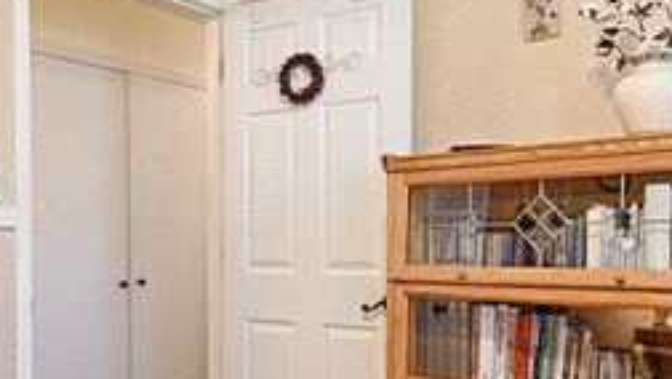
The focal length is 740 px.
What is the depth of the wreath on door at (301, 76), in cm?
275.6
